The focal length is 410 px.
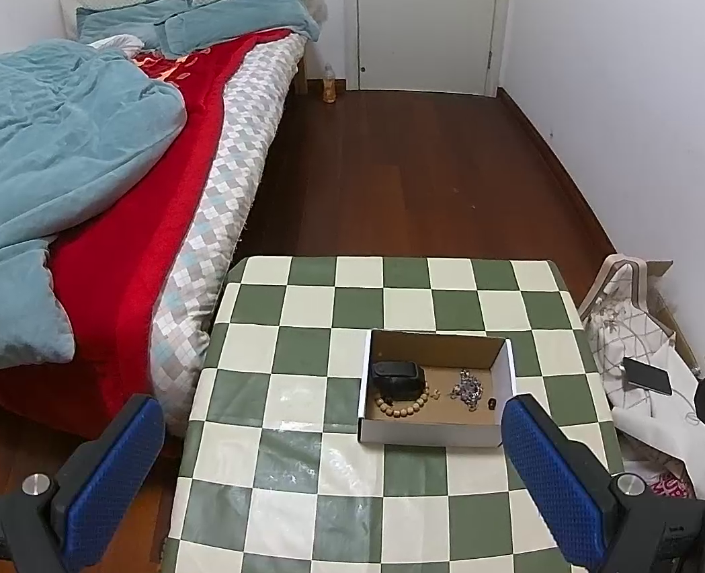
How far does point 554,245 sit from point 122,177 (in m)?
1.361

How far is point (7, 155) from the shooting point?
57.9 centimetres

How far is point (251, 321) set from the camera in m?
0.587

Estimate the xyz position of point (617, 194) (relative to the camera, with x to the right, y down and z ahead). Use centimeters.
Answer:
(92.9, -31.1, 120.0)

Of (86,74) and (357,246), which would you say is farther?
(357,246)

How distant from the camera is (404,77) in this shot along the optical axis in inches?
86.45

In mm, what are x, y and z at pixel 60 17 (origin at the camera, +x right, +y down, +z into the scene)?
(-1785, -1659, 1652)

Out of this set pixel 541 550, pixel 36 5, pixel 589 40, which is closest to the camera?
pixel 541 550

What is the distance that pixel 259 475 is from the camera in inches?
17.05

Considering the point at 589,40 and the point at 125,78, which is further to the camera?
the point at 589,40

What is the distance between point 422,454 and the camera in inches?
17.93

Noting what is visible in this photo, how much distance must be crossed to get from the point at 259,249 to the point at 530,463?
1290 millimetres

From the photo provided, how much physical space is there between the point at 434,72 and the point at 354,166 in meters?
1.020

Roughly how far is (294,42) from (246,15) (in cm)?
30.9

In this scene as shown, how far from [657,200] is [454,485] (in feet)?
3.561

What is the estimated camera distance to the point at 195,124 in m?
0.922

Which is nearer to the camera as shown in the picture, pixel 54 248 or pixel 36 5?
pixel 54 248

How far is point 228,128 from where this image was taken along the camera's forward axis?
0.952 meters

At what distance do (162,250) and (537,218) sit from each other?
4.394ft

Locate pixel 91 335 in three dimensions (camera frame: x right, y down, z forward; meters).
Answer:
(-0.380, 0.074, 0.512)

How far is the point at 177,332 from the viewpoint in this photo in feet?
1.832

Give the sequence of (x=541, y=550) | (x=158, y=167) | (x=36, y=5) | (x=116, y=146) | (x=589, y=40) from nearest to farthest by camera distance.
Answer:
(x=541, y=550) < (x=116, y=146) < (x=158, y=167) < (x=589, y=40) < (x=36, y=5)

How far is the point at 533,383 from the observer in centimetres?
51.6
